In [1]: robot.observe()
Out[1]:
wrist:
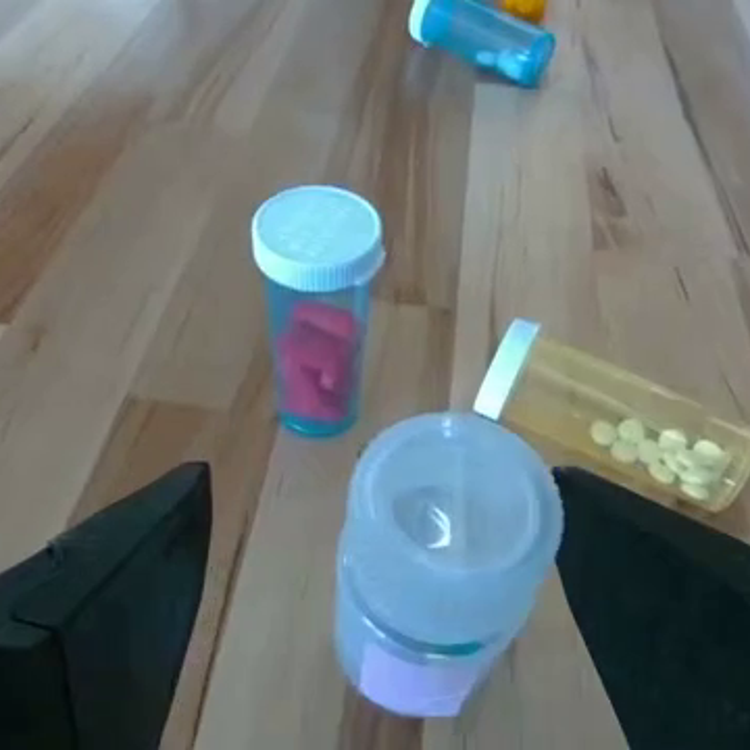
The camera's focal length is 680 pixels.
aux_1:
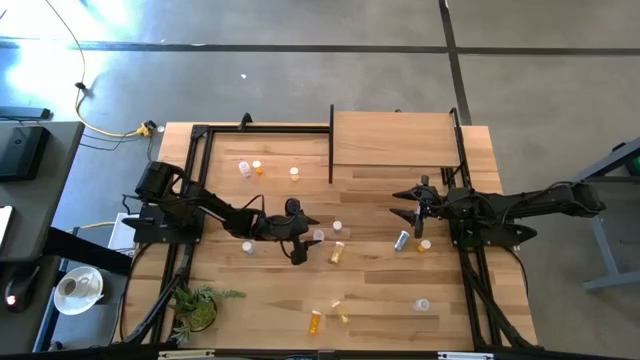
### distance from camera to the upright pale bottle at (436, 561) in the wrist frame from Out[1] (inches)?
Looks like 3.7 inches.

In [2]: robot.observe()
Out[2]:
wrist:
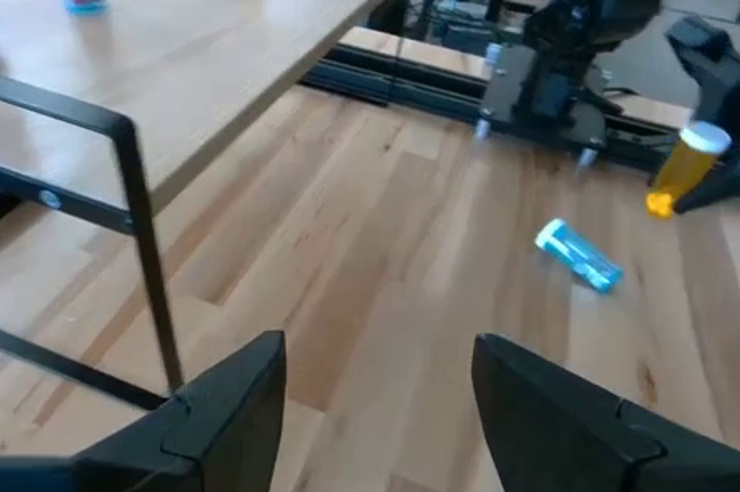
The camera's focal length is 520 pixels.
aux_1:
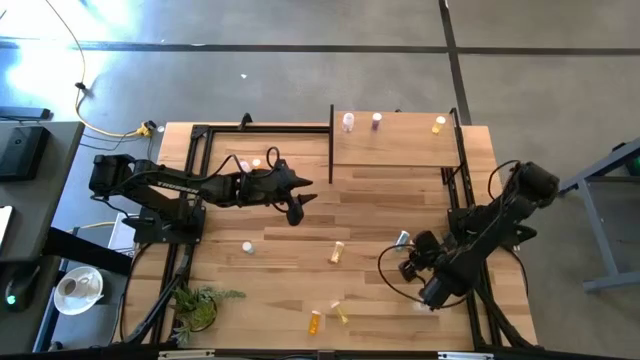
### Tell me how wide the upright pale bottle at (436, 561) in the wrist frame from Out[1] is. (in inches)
About 1.2 inches across.

